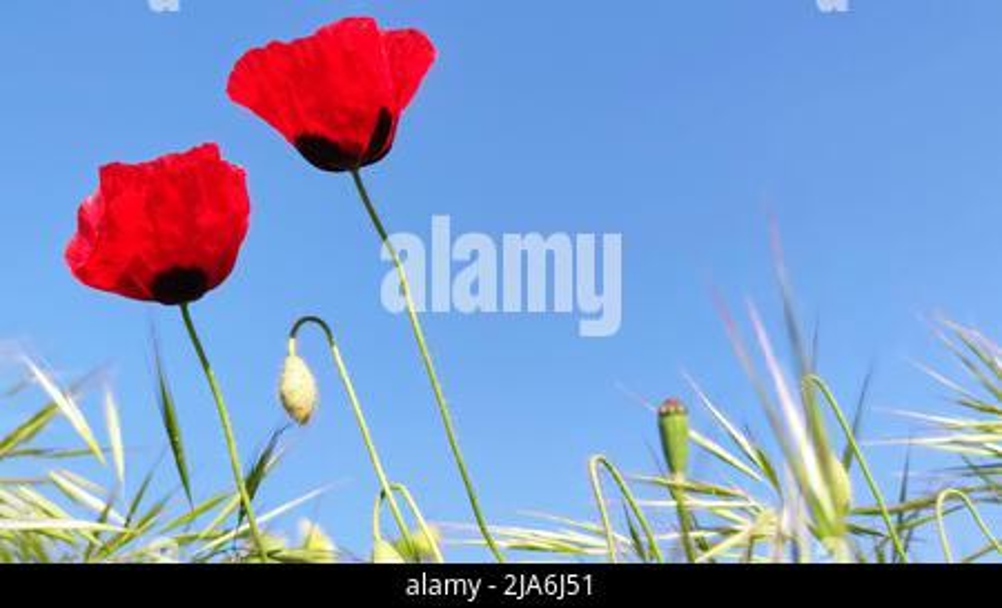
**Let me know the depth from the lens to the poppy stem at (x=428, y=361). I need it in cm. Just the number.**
61.2

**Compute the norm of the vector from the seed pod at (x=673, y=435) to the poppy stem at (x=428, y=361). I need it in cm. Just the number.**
7.9

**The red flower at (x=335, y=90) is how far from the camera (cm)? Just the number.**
65.9

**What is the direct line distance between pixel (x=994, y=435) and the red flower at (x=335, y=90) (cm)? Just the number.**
24.9

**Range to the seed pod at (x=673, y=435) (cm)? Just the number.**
57.6

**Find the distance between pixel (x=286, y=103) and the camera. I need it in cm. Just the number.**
66.0

